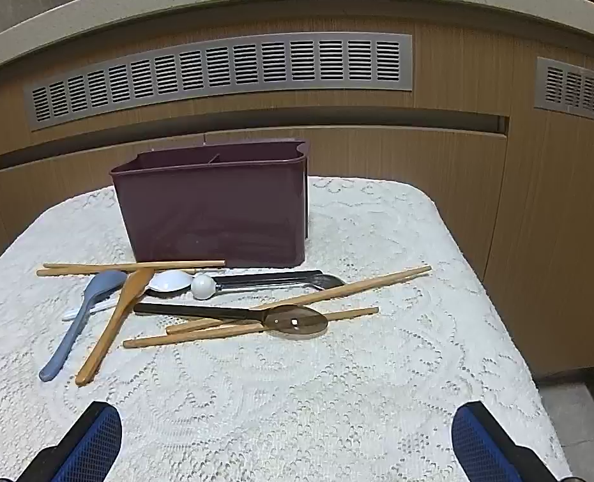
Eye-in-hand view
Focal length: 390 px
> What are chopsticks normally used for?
Picking up food
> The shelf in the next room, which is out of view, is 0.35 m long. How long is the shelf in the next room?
0.35 m
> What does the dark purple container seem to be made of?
It seems to be made of plastic.
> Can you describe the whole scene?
Several spoons and chopsticks lie in a loose pile on a table with a white patterned cover, in front of an empty-looking dark purple container. Behind the table is a brown wood-look panel with slatted metal vents. Two dark gripper fingers with blue pads show at the bottom corners.
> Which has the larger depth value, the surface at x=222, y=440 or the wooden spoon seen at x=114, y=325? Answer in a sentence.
My answer is the wooden spoon seen at x=114, y=325.
